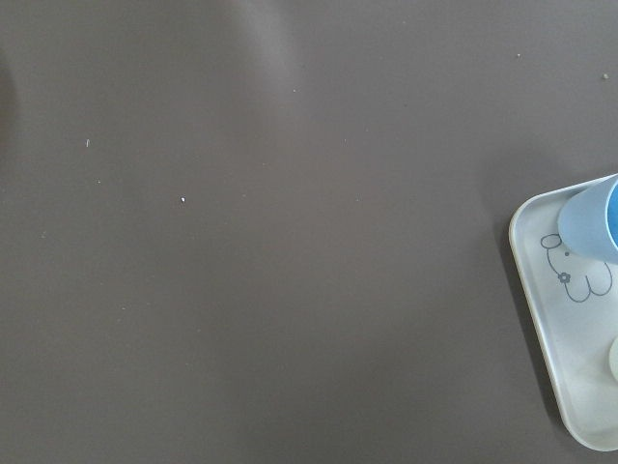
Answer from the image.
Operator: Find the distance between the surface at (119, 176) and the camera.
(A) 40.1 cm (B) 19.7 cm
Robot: (A) 40.1 cm
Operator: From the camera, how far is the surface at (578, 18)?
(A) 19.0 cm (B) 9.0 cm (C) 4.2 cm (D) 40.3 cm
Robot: (D) 40.3 cm
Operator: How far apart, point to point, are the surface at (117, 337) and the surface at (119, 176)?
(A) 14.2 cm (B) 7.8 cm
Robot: (A) 14.2 cm
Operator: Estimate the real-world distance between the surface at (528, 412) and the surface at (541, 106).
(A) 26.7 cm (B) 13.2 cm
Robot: (A) 26.7 cm
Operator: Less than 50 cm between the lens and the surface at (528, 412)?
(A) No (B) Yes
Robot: (B) Yes
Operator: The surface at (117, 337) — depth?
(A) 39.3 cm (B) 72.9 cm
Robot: (A) 39.3 cm
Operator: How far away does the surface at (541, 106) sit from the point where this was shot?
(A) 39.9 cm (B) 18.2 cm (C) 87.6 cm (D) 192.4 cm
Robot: (A) 39.9 cm
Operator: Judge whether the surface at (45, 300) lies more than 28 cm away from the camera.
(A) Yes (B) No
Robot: (A) Yes
